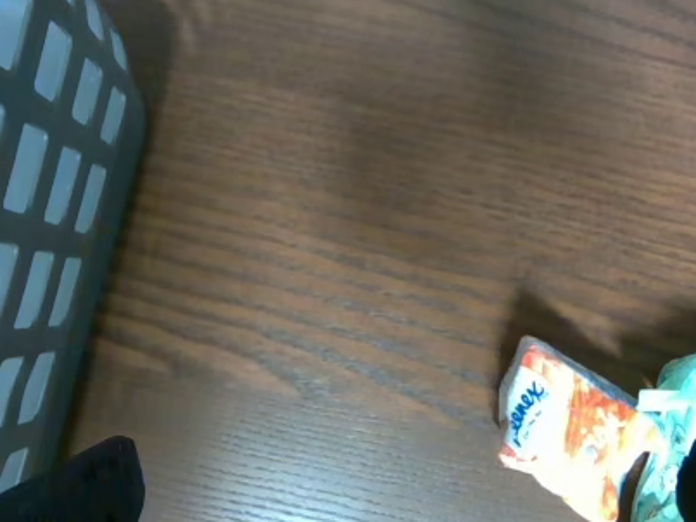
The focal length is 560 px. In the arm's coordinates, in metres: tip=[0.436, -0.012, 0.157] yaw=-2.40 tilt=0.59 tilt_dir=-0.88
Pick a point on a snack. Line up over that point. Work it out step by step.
Snack: pixel (579, 434)
Going straight down, the gripper lands at: (393, 390)
Gap right in the picture ≈ 0.072 m
Gap up in the picture ≈ -0.013 m
Picture right, in the arm's axes = (cos(yaw), sin(yaw)) = (cos(-2.40), sin(-2.40)) = (-0.737, -0.675)
Picture up, in the arm's axes = (-sin(yaw), cos(yaw)) = (0.675, -0.737)
Move = gap right × picture right + gap up × picture up = 0.072 × (-0.737, -0.675) + (-0.013) × (0.675, -0.737) = (-0.062, -0.039) m
Goal = tip + move = (0.436, -0.012) + (-0.062, -0.039) = (0.374, -0.051) m
Distance to move = √((-0.062)² + (-0.039)²) = 0.073 m
Lined up before moving (within 0.02 m)? 0.073 ≥ 0.02, so no
